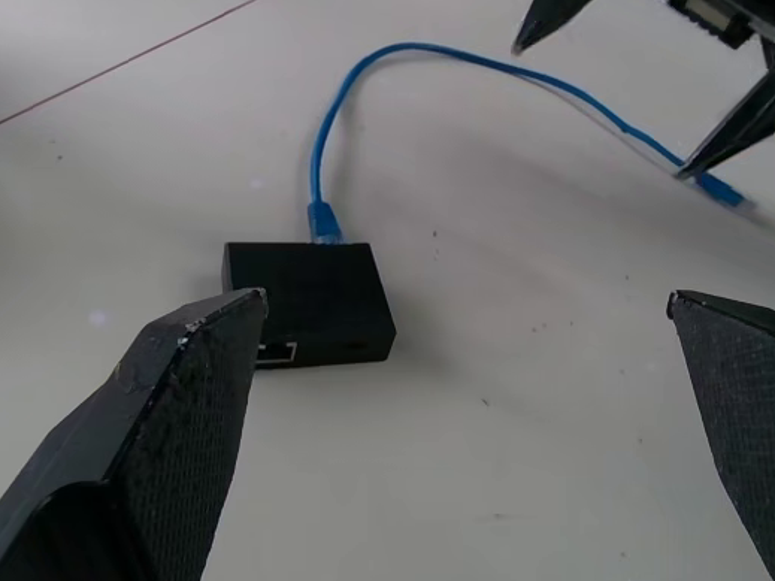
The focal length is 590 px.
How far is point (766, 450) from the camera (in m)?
0.074
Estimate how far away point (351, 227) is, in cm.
25.7
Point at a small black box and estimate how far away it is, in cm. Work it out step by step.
Pixel: (330, 315)
Opposite edges: (309, 244), (309, 365)
Size in the image = 365 - 244 = 121 px
Physical size ≈ 4.5 cm
Depth = focal length * physical size / size in the image = 590 * 4.5 / 121 = 21.9 cm
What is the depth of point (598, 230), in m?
0.307
